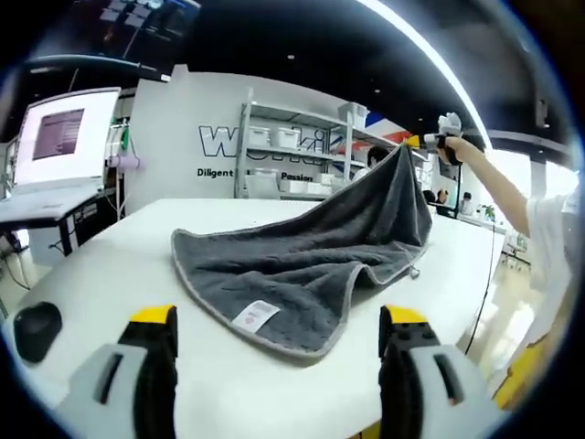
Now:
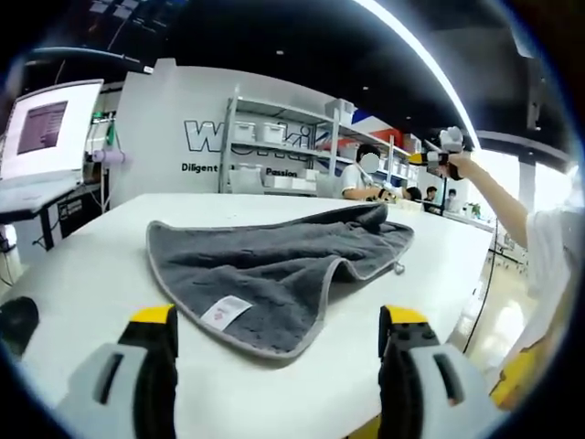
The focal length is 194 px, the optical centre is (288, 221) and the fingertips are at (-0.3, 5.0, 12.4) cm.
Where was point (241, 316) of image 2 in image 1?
[271, 320]
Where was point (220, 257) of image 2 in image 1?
[247, 263]
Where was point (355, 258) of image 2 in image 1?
[373, 263]
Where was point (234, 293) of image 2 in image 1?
[263, 297]
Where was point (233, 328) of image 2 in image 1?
[265, 331]
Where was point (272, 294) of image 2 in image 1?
[299, 299]
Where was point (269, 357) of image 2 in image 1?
[298, 356]
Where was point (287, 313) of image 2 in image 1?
[313, 316]
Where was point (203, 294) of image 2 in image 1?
[233, 299]
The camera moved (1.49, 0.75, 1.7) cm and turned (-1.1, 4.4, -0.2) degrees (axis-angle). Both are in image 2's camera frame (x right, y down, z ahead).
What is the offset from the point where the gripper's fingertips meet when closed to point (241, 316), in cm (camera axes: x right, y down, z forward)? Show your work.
Match in image 1: (271, 320)
Lens distortion: too large to triangulate
Estimated depth ~ 17.9 cm
Right of the camera ~ -4.8 cm
Down from the camera ~ 9.9 cm
Offset = (right, down, depth) - fingertips = (-4.8, 9.9, 17.9) - (-0.3, 5.0, 12.4) = (-4.5, 4.9, 5.5) cm
Between the fingers? no
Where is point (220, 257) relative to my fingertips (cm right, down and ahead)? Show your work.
Match in image 1: (247, 263)
Lens distortion: too large to triangulate
Estimated depth ~ 27.4 cm
Right of the camera ~ -10.1 cm
Down from the camera ~ 5.4 cm
Offset = (right, down, depth) - fingertips = (-10.1, 5.4, 27.4) - (-0.3, 5.0, 12.4) = (-9.8, 0.4, 15.0) cm
Between the fingers? no
